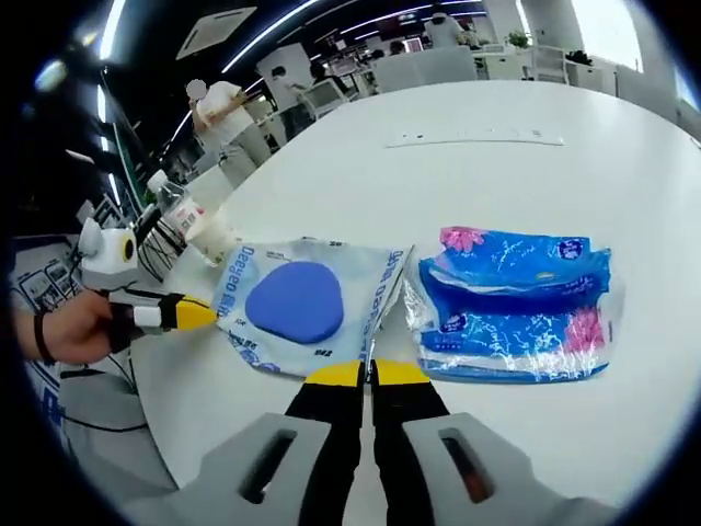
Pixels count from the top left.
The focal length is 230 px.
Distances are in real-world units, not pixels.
distance from the point at (541, 179) to the point at (392, 160)? approx. 20.6 cm
Compute the depth of the point at (449, 94) in camera coordinates. approx. 50.0 cm
Please tell me the depth of the point at (466, 397) as seen from the camera. approx. 10.4 cm
What is the distance between the camera and the point at (190, 151)? approx. 367.1 cm
How far into the scene is the point at (391, 110), counting from the camera? approx. 53.4 cm
Camera distance of the point at (392, 160)? approx. 31.5 cm
Farther one, the point at (188, 261) or the point at (541, 179)? the point at (188, 261)
How far do you reckon the point at (466, 397) is from the point at (449, 94)? approx. 69.1 cm
